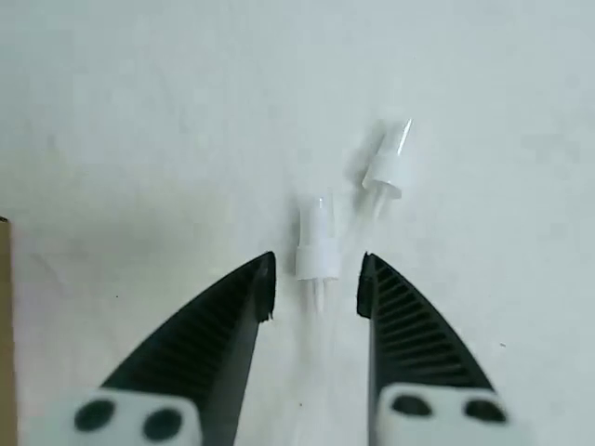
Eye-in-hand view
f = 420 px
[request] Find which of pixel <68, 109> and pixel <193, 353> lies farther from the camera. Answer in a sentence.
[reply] Of pixel <68, 109> and pixel <193, 353>, the one sitting further away is pixel <68, 109>.
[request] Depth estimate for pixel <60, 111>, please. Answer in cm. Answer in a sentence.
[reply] Pixel <60, 111> appears at a camera distance of 24.0 cm.
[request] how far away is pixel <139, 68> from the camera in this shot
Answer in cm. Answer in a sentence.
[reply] The scene depth at pixel <139, 68> is 25.4 cm.
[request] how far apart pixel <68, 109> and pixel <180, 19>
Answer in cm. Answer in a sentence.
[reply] Measured point to point, pixel <68, 109> and pixel <180, 19> are 8.8 cm apart.
